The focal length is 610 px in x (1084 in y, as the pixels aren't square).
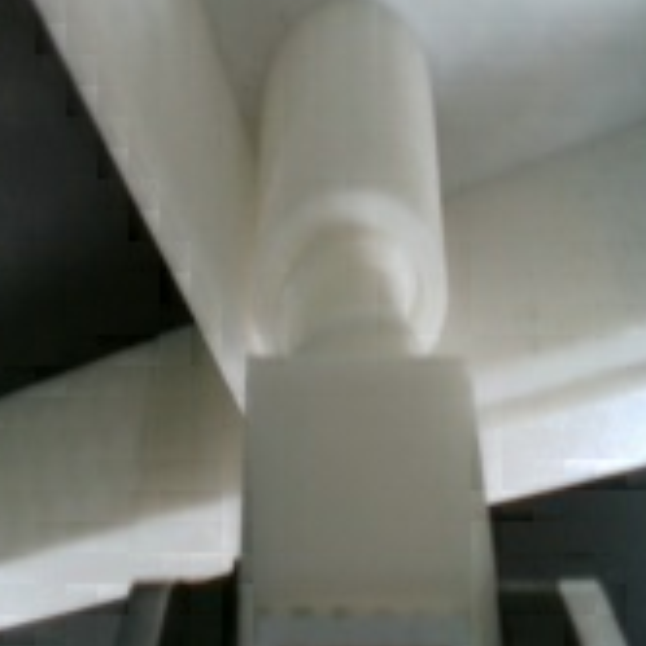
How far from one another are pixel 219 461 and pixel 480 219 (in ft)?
0.21

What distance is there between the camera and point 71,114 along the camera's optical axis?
0.408 feet

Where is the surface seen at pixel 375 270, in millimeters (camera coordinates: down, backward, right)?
(-4, -83, 7)

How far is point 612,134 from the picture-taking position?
121mm

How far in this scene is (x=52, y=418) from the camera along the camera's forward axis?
0.539 ft

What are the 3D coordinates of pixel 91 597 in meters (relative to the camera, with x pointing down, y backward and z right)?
(0.041, -0.163, -0.061)

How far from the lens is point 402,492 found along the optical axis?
0.07 metres

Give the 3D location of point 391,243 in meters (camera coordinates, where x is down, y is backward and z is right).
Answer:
(-0.006, -0.088, 0.010)

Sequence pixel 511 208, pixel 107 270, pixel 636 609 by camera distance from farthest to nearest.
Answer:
pixel 636 609, pixel 107 270, pixel 511 208

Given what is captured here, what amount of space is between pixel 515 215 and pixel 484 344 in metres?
0.02

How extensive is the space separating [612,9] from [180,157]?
7.6 centimetres

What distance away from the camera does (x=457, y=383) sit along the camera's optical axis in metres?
0.07

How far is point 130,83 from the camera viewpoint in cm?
8.2

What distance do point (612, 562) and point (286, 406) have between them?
0.635ft

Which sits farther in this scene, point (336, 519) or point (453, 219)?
point (453, 219)

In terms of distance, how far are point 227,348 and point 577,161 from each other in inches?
2.82

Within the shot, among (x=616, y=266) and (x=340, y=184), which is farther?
(x=616, y=266)

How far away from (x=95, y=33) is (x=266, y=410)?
0.03m

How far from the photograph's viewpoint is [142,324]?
0.518ft

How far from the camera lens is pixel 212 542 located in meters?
0.15

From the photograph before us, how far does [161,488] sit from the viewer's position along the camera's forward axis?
0.14 m

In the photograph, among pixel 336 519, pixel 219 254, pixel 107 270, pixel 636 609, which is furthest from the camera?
pixel 636 609

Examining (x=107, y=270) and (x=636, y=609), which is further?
(x=636, y=609)
